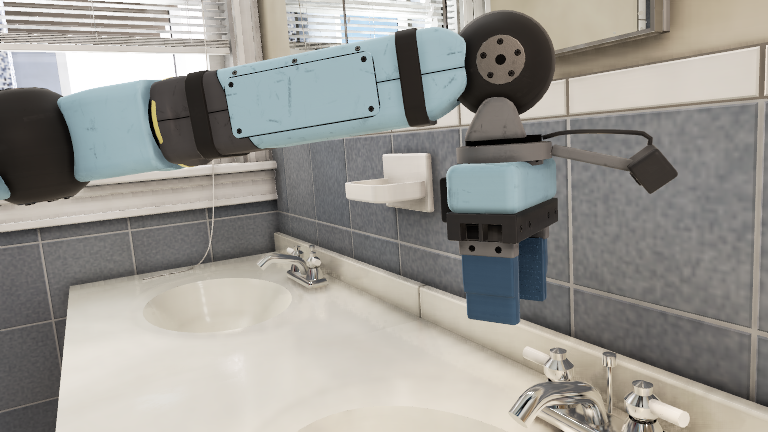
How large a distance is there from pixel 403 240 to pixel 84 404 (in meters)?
0.561

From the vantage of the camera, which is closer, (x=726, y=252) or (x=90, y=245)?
(x=726, y=252)

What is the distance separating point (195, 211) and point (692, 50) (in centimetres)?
132.1

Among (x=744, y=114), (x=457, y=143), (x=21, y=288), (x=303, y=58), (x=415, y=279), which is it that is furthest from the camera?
(x=21, y=288)

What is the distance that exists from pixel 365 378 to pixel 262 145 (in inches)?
16.74

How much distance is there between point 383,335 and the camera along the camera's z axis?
2.862 feet

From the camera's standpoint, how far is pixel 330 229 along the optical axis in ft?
4.238

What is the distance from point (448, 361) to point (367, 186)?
304 mm

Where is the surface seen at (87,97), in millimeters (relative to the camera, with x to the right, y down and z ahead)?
(-235, -94, 420)

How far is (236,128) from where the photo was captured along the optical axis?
0.404 m

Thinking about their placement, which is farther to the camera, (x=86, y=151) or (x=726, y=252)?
(x=726, y=252)

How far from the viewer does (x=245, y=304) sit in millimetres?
1327

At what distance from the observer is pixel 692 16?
49.3cm

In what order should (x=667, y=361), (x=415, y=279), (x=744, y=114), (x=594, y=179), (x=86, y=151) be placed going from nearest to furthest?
(x=86, y=151), (x=744, y=114), (x=667, y=361), (x=594, y=179), (x=415, y=279)

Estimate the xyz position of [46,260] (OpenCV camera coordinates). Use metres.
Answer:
(-0.859, 0.113, 1.347)

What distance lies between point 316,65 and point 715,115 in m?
0.364

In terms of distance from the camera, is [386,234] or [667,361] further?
[386,234]

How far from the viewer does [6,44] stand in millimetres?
1278

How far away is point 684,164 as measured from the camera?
511 mm

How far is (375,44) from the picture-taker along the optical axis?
1.231 feet

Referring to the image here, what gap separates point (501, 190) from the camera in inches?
13.90

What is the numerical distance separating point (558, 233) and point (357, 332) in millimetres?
393

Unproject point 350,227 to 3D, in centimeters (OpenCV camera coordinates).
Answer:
(-7.5, 2.6, 119.2)
